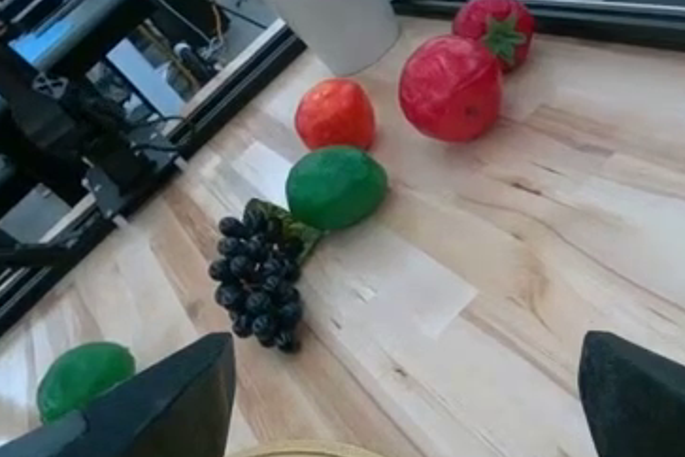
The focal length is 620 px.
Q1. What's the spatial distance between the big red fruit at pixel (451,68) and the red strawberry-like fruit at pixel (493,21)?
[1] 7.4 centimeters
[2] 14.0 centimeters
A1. [1]

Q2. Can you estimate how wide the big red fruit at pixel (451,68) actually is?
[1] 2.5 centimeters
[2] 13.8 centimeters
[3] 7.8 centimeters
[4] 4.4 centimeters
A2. [3]

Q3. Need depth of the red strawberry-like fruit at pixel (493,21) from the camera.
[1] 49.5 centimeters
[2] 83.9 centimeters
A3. [1]

